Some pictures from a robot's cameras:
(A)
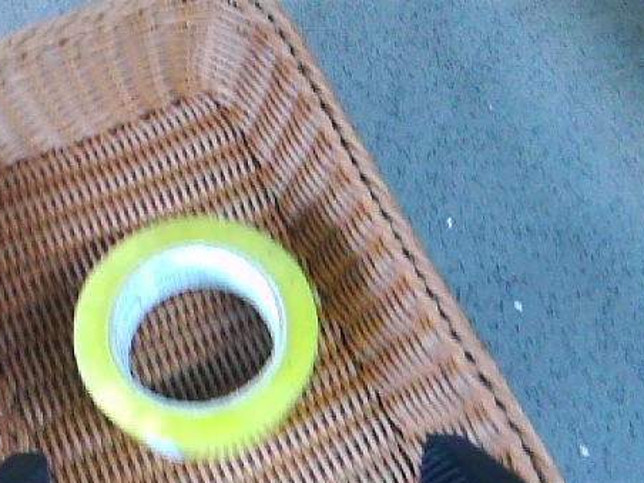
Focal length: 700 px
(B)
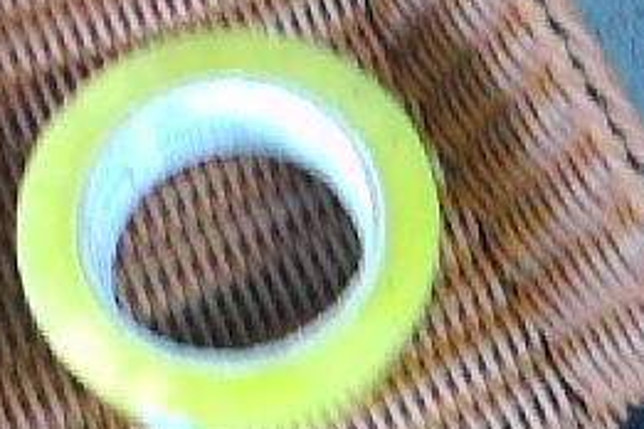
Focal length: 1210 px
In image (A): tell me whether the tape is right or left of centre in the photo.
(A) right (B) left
(B) left
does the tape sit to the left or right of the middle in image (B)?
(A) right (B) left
(B) left
